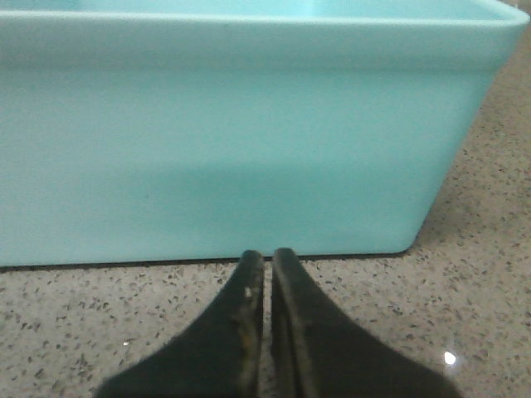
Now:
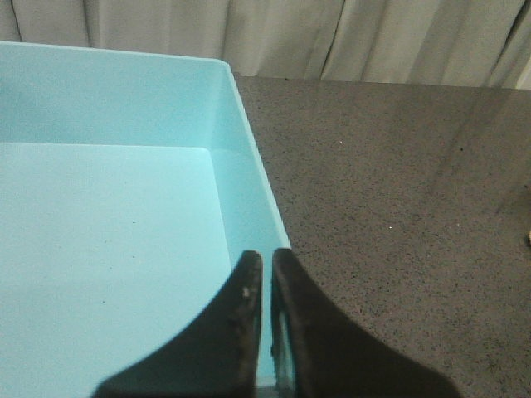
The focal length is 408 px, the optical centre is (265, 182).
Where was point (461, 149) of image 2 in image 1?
out of view
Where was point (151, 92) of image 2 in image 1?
out of view
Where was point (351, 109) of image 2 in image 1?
hidden
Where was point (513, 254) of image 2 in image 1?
out of view
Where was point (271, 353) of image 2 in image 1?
moved
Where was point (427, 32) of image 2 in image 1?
out of view
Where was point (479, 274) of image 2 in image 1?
out of view
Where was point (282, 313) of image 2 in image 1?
on the gripper
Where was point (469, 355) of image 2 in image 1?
out of view
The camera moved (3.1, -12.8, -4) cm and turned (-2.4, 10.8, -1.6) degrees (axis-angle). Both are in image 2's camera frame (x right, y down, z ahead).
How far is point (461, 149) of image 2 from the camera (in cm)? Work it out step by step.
In image 1: out of view, so can't triangulate
Estimated depth ≈ 57.4 cm
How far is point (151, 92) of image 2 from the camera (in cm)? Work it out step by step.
In image 1: out of view, so can't triangulate
Estimated depth ≈ 40.3 cm
